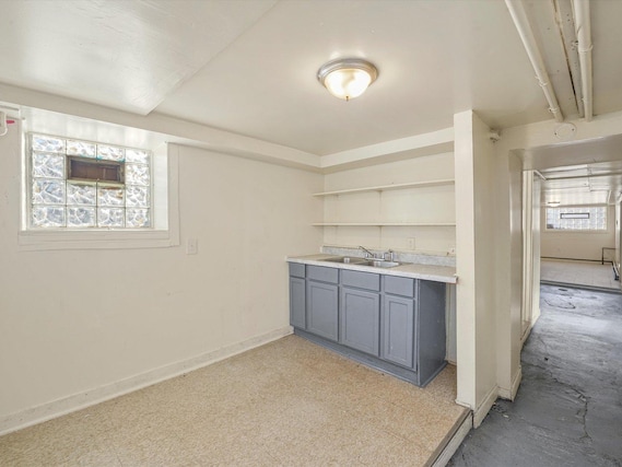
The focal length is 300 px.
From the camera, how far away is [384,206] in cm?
340

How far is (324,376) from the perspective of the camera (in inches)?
101

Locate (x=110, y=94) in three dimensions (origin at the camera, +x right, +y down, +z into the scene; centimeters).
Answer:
(-124, -87, 187)

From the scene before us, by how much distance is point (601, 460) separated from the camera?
177cm

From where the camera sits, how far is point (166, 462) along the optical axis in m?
1.66

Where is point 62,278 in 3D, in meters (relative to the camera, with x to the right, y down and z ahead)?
(-1.74, 0.31, 2.11)

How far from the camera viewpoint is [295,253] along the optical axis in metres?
3.63

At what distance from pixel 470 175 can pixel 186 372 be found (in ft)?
9.27

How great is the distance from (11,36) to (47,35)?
0.16m

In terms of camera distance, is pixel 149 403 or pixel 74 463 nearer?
pixel 74 463

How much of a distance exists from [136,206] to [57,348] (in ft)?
3.92

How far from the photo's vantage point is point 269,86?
183cm

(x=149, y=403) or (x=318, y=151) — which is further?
(x=318, y=151)

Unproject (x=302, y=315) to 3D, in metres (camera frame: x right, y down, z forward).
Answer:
(-0.10, 0.93, 3.38)

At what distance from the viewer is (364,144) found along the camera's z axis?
10.2 ft

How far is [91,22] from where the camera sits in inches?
48.1

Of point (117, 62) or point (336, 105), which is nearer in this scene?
point (117, 62)

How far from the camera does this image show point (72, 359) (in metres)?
2.15

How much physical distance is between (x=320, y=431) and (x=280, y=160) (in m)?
2.45

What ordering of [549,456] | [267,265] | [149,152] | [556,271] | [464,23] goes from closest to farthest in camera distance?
[464,23] → [549,456] → [149,152] → [267,265] → [556,271]

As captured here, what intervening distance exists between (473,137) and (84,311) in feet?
10.0

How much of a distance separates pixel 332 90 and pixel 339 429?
207 cm

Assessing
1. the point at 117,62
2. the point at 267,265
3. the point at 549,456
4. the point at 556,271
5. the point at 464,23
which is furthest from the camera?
the point at 556,271
